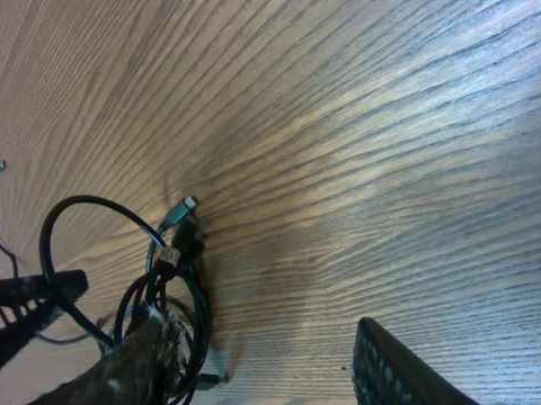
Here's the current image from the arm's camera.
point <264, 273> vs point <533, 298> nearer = point <533, 298>
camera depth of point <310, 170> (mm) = 197
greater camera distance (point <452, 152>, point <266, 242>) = point <266, 242>
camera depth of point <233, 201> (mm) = 236
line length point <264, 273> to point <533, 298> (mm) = 142
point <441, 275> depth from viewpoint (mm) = 171
